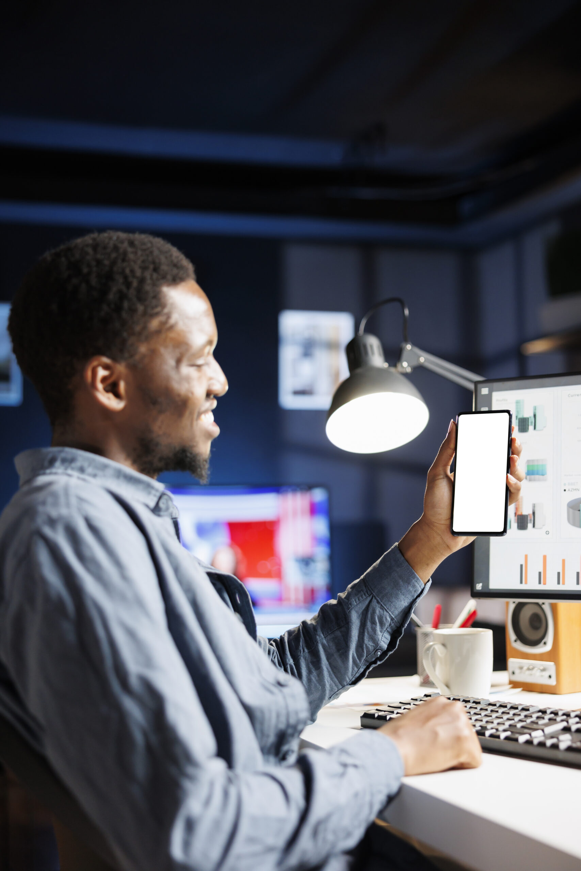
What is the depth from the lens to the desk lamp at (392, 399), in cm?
142.6
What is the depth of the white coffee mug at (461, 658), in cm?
121.3
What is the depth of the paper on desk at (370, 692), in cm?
134.1
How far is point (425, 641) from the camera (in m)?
1.414
